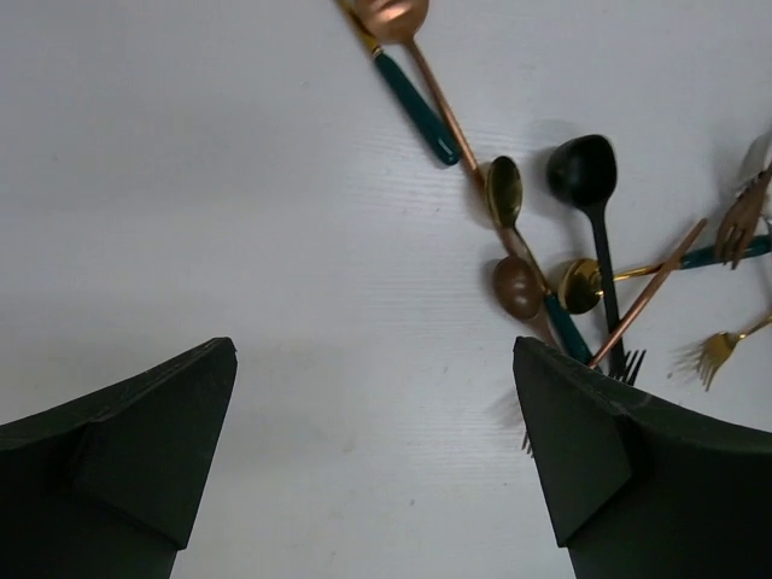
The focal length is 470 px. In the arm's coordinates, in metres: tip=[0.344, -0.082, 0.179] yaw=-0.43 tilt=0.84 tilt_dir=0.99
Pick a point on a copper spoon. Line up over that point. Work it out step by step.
Copper spoon: at (392, 21)
Where the gripper would land: (339, 305)
Error right in the image ≈ 0.033 m
Error up in the image ≈ 0.175 m
Image right, in the arm's axes = (cos(yaw), sin(yaw)) = (cos(-0.43), sin(-0.43)) = (0.909, -0.417)
Image up, in the arm's axes = (-sin(yaw), cos(yaw)) = (0.417, 0.909)
Move = error right · image right + error up · image up = 0.033 · (0.909, -0.417) + 0.175 · (0.417, 0.909) = (0.103, 0.145) m
New position = tip + move = (0.344, -0.082) + (0.103, 0.145) = (0.447, 0.063) m
Distance to move = √(0.103² + 0.145²) = 0.178 m
Lined up before the move (within 0.02 m)? 0.178 ≥ 0.02, so no
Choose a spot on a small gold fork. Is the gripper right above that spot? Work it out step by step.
Small gold fork: at (708, 356)
Where the gripper would land: (339, 305)
Error right in the image ≈ 0.287 m
Error up in the image ≈ -0.047 m
Image right, in the arm's axes = (cos(yaw), sin(yaw)) = (cos(-0.43), sin(-0.43)) = (0.909, -0.417)
Image up, in the arm's axes = (-sin(yaw), cos(yaw)) = (0.417, 0.909)
Move = error right · image right + error up · image up = 0.287 · (0.909, -0.417) + (-0.047) · (0.417, 0.909) = (0.241, -0.162) m
New position = tip + move = (0.344, -0.082) + (0.241, -0.162) = (0.585, -0.244) m
Distance to move = √(0.241² + (-0.162)²) = 0.290 m
Lined up (within 0.02 m)? 0.290 ≥ 0.02, so no
